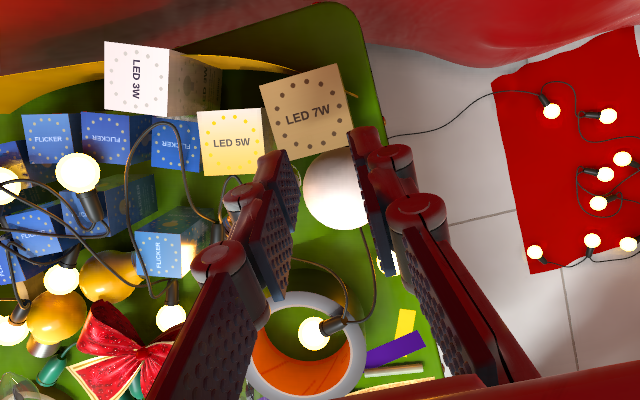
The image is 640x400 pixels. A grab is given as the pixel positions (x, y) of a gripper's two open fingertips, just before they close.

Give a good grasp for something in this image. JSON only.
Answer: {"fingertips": [[593, 190], [608, 207]]}

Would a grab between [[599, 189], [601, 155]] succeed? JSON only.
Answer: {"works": true}

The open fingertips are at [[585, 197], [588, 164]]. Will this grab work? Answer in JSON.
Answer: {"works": false, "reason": "slips"}

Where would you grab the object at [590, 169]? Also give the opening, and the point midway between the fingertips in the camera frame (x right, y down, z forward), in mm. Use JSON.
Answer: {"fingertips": [[594, 161], [600, 184]], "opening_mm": 43, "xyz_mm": [482, -47, 721]}

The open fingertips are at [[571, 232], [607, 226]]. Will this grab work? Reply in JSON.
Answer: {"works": false, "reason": "slips"}

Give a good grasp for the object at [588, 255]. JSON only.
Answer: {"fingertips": [[573, 233], [604, 252]]}

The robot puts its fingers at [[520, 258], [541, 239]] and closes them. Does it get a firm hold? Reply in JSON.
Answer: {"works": true}

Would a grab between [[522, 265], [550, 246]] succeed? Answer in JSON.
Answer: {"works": true}

